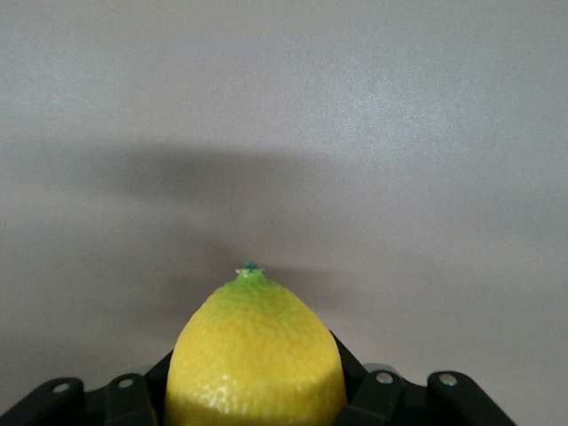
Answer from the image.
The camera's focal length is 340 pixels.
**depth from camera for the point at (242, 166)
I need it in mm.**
219 millimeters

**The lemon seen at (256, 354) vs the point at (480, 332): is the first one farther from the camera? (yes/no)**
no

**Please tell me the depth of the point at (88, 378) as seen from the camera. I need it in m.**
0.253 meters

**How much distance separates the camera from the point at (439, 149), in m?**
0.213 meters

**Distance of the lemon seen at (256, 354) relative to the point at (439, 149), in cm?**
17.5 centimeters

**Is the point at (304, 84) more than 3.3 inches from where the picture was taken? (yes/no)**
yes

